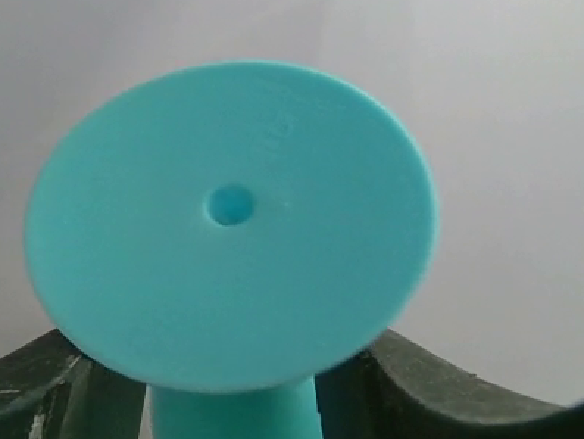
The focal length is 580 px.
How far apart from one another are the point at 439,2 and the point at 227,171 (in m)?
0.64

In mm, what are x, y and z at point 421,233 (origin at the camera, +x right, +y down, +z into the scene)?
(21, 2, 96)

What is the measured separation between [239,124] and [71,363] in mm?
55

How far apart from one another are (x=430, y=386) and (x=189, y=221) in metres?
0.05

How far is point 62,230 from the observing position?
0.10 meters

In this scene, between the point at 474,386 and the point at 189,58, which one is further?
the point at 189,58

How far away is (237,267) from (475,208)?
62.0cm

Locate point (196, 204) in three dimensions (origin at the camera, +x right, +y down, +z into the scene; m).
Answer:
(-0.017, -0.003, 0.101)

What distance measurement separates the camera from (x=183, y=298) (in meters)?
0.09

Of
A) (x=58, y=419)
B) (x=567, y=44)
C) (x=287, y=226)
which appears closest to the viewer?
(x=58, y=419)

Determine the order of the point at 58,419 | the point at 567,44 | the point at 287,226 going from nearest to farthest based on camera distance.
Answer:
the point at 58,419 → the point at 287,226 → the point at 567,44

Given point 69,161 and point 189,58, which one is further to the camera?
point 189,58

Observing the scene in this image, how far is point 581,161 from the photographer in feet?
2.21

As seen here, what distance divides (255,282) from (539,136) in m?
0.65

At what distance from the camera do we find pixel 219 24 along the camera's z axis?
674mm

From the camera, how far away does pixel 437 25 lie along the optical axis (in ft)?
2.20

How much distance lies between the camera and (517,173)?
67.3 centimetres

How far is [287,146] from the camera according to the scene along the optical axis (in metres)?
0.11

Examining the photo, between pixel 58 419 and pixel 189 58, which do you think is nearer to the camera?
pixel 58 419

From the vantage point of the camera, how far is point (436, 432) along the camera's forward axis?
63mm

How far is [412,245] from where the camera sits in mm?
95

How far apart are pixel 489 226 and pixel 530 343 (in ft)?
0.47

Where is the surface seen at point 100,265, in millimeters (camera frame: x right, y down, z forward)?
(-32, 8, 93)
